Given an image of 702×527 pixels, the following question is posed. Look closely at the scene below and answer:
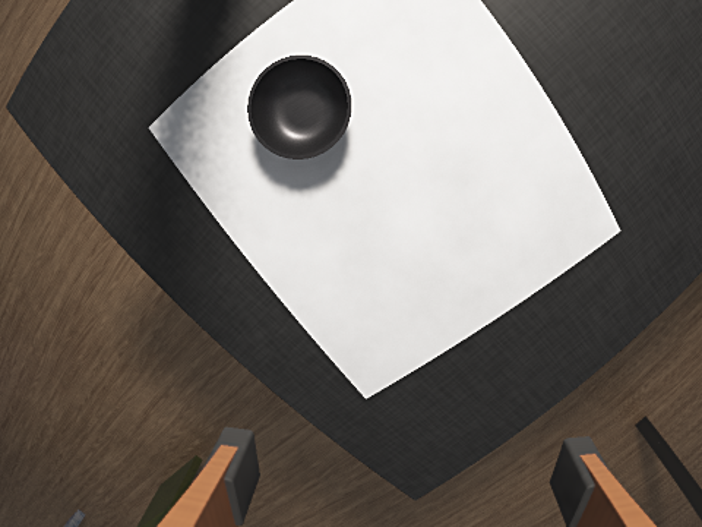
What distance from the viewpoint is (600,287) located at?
0.367 metres

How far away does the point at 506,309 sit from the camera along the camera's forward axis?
0.379 m

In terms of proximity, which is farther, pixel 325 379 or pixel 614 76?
pixel 325 379

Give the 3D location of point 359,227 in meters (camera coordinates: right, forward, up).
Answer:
(0.007, 0.367, 0.030)

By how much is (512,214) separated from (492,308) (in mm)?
87

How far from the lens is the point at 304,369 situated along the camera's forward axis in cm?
41.4

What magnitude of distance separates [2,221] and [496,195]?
1709 mm

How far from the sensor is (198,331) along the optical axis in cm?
132.0

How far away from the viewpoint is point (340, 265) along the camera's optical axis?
0.378m

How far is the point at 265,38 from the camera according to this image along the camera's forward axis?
325 millimetres

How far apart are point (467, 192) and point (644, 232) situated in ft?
0.602

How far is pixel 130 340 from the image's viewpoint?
1355mm

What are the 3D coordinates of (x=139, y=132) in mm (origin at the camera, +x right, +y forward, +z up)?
(-195, 356, 120)

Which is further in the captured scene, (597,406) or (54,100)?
(597,406)

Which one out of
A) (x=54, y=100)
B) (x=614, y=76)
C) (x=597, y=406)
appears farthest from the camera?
(x=597, y=406)

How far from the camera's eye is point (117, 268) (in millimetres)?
1279

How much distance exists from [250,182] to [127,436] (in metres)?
1.594
